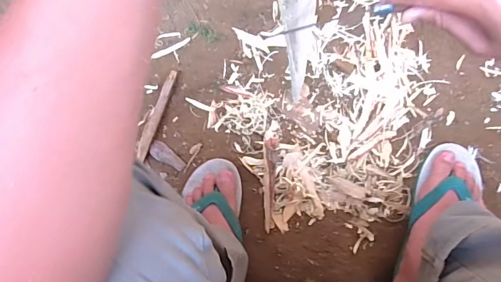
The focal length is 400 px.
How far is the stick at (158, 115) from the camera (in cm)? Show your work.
Edge pixels: (174, 70), (138, 158)
Physical size ≈ 16.0 cm
Size in the image = √((174 − 138)² + (158 − 70)²) = 95 px
Depth = focal length × physical size ÷ size in the image = 400 × 16.0 ÷ 95 = 67.4 cm
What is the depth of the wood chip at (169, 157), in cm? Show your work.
Edge pixels: (152, 144), (181, 170)
Physical size ≈ 6.8 cm
Size in the image = √((181 − 152)² + (170 − 144)²) = 39 px
Depth = focal length × physical size ÷ size in the image = 400 × 6.8 ÷ 39 = 69.7 cm
